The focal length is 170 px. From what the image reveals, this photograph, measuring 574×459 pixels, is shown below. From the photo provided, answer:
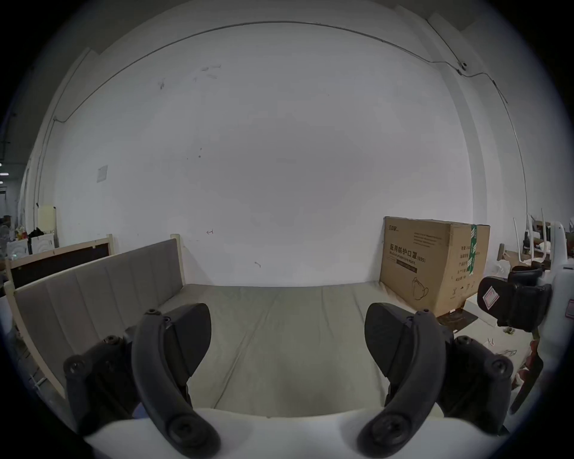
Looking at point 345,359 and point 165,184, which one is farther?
point 165,184

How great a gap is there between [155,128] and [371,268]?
2109 mm

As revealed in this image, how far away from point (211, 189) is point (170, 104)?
92.6cm

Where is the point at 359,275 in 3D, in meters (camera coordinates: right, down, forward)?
(0.541, 0.338, 1.174)

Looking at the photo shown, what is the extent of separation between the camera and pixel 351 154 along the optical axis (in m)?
1.072

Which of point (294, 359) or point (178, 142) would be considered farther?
point (178, 142)

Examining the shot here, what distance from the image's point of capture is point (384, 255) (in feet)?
3.750

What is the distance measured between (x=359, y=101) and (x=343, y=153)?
520 millimetres

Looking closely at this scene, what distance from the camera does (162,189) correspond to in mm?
1044

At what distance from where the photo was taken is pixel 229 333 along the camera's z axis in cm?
62.5

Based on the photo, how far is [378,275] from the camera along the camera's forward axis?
1182 millimetres

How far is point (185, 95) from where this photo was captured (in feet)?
3.143

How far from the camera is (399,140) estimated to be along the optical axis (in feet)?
3.451

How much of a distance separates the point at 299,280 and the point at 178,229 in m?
0.955

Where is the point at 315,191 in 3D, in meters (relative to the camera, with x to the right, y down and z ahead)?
(0.188, -0.254, 1.098)

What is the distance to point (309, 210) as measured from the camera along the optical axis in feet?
3.645

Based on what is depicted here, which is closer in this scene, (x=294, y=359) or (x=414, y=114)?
(x=294, y=359)

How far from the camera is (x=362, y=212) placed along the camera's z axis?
1.123 m

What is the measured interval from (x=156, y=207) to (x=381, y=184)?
67.36 inches

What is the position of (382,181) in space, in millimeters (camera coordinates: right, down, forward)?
(706, -363, 1098)

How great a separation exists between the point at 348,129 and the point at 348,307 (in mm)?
1184
